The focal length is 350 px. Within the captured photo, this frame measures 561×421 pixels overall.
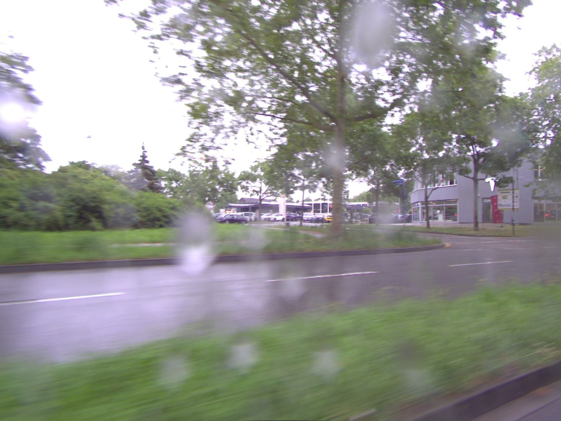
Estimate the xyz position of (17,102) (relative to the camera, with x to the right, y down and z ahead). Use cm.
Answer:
(-901, -354, 1201)

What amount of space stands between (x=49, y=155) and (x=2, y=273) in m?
32.8

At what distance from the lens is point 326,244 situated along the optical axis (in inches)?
470

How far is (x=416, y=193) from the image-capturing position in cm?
5140

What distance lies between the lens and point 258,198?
62.4 meters

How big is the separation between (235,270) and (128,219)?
16678mm

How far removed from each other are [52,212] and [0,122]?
31.4 feet

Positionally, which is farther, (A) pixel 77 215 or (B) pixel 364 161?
(B) pixel 364 161

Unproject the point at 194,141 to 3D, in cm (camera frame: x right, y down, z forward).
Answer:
(-419, -322, 1683)

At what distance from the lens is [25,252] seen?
7991 mm

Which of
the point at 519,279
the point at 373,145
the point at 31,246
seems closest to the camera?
the point at 519,279

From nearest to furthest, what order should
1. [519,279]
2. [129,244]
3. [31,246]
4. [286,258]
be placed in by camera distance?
[519,279] < [31,246] < [129,244] < [286,258]

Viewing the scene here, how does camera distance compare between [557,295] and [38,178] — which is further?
[38,178]

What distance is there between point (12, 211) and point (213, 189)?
32708 millimetres

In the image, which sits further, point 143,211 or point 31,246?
point 143,211

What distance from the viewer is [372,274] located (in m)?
7.54

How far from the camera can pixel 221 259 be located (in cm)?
1010

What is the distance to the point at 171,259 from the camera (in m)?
9.29

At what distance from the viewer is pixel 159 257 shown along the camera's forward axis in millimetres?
9223

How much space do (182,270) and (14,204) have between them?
13.6m

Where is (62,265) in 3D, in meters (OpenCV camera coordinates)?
(-5.10, 1.23, 8.17)

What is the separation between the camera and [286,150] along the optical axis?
2043cm

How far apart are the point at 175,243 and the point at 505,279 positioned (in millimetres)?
7969
